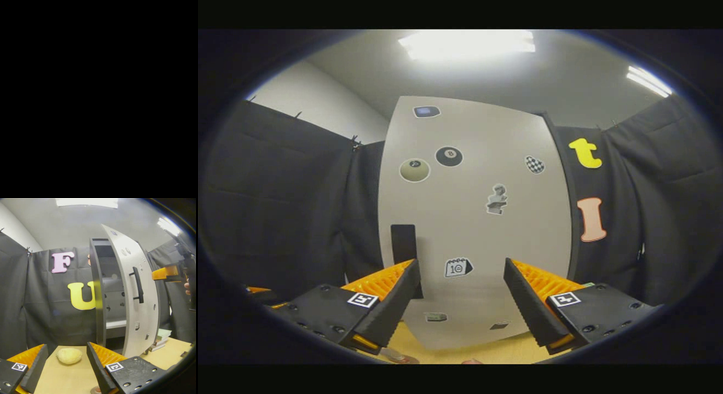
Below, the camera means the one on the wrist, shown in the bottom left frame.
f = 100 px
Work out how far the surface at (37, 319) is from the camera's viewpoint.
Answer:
roughly 78.4 cm
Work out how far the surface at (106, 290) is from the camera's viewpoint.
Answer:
roughly 85.6 cm
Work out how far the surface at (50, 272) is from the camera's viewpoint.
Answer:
roughly 94.2 cm
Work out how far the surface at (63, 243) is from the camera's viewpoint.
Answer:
roughly 217.9 cm
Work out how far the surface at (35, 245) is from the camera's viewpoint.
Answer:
roughly 167.3 cm
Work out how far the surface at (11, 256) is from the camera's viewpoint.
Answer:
roughly 57.7 cm
